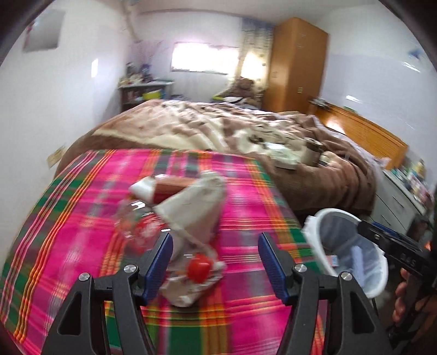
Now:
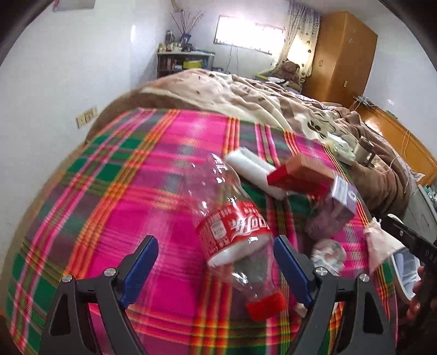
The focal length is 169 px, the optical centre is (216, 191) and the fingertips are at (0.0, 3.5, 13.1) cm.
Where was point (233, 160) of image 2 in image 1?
[133, 189]
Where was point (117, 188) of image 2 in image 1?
[64, 215]
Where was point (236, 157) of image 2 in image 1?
[136, 186]
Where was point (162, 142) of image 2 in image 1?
[95, 181]
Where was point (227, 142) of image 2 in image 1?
[141, 173]
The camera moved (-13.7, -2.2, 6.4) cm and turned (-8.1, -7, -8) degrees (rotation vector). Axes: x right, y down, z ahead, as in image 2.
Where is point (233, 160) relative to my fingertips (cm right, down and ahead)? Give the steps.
Match in image 1: (133, 189)
Lens distortion: too large to triangulate
Depth by eye ≈ 23.8 cm
Right of the camera = (x - centre x) · depth / focal length = (233 - 216) · 23.8 / 169 = 2.4 cm
Down from the camera = (y - centre y) · depth / focal length = (160 - 191) · 23.8 / 169 = -4.4 cm
From the fingertips = (right, down, depth) - fingertips = (2.4, -4.4, 23.8) - (0.0, 3.5, 13.1) = (2.4, -7.9, 10.7) cm
If I closed now, would that point be between the fingertips? no
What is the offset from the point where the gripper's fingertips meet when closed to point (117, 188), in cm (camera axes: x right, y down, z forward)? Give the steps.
Match in image 1: (64, 215)
Lens distortion: too large to triangulate
Depth by eye ≈ 19.2 cm
Right of the camera ≈ -12.9 cm
Down from the camera ≈ -0.5 cm
From the fingertips = (right, down, depth) - fingertips = (-12.9, -0.5, 19.2) - (0.0, 3.5, 13.1) = (-12.9, -4.0, 6.1) cm
If I closed now, would that point be between the fingertips? no
